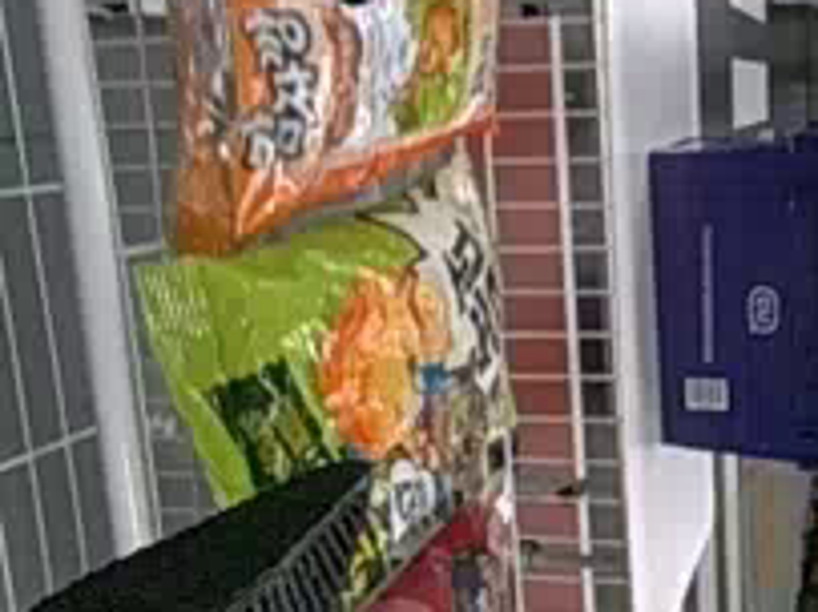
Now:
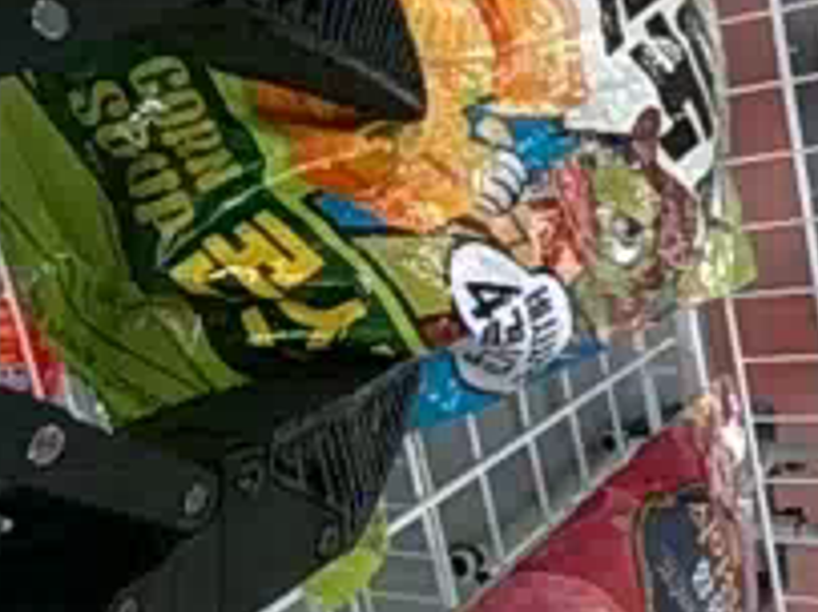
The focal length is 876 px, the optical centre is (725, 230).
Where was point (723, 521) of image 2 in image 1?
[494, 565]
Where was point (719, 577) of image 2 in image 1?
[491, 599]
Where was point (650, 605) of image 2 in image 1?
out of view
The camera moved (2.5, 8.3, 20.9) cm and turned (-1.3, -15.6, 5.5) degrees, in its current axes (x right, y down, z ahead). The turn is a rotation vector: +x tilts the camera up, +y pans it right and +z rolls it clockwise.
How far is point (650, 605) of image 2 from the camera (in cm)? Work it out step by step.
In image 1: out of view, so can't triangulate
Depth ≈ 24.3 cm
